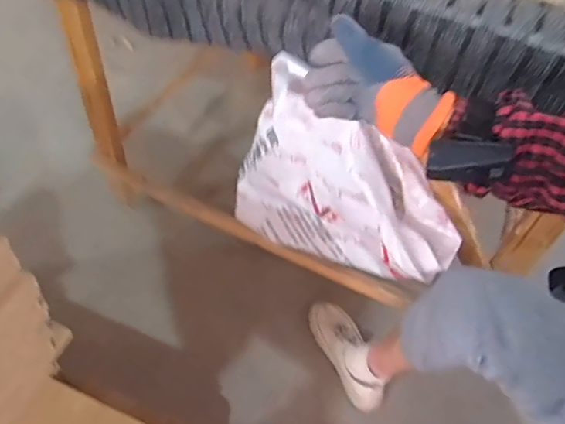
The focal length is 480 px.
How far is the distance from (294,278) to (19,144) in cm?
95.8

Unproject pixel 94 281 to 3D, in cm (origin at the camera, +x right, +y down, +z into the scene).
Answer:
(-42.7, 15.7, 109.8)

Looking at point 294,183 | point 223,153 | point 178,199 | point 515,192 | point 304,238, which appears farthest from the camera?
point 223,153

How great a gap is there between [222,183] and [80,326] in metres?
0.489

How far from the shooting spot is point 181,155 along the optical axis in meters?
1.271

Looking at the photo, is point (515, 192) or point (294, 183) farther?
point (294, 183)

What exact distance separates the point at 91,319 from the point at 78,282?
9.2cm

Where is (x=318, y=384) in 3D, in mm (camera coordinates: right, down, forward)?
(76, 362, 1012)

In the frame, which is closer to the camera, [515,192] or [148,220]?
[515,192]

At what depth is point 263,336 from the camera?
1051 millimetres

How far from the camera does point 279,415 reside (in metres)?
0.966

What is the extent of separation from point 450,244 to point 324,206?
0.208 meters

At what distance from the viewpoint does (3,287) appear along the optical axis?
1.635 feet

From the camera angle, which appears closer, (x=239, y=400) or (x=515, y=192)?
(x=515, y=192)

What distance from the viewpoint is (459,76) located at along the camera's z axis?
1.924 feet

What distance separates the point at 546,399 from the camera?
0.577 metres

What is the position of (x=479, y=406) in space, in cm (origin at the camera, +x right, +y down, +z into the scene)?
(40.4, 39.8, 98.9)

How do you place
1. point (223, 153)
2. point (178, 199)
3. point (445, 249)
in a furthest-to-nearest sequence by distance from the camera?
point (223, 153)
point (178, 199)
point (445, 249)

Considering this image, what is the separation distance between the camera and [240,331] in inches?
41.22

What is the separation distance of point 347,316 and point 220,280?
0.981 feet

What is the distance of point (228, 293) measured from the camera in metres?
1.080

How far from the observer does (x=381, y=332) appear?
1081 mm

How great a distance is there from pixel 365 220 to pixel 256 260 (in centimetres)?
43.7
